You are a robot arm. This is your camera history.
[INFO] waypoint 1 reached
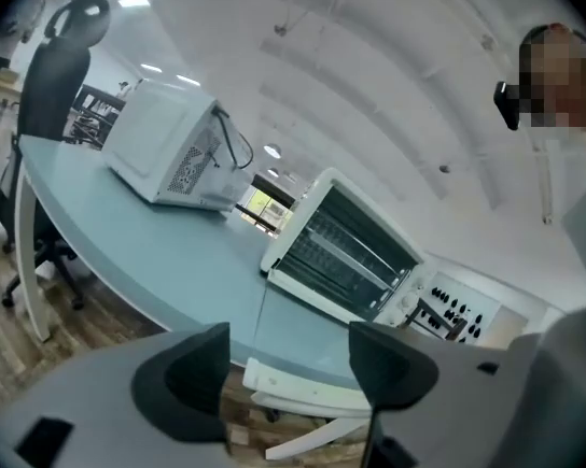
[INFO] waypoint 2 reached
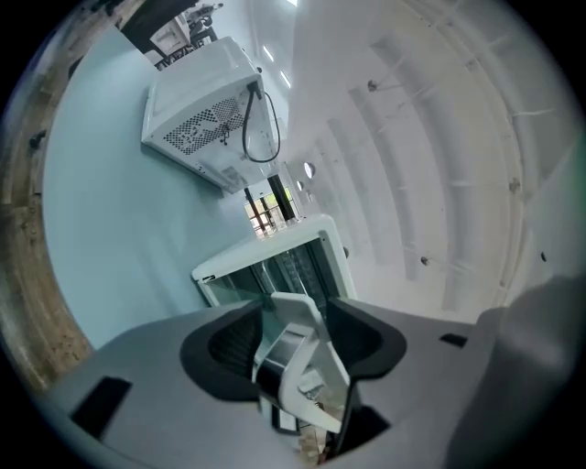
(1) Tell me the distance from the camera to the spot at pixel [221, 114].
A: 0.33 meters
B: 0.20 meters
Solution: B
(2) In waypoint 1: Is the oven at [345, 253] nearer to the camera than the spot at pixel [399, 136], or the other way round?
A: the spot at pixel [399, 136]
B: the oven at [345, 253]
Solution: B
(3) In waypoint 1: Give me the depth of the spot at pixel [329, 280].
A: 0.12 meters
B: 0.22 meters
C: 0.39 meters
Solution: C
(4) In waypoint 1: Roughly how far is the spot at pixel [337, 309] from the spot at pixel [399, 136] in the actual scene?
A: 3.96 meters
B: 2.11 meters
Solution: A
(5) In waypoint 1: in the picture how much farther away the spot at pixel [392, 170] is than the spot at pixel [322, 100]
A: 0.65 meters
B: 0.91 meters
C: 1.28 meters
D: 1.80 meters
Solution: A
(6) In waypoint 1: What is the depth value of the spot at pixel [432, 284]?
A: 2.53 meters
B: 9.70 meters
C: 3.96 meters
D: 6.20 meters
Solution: C
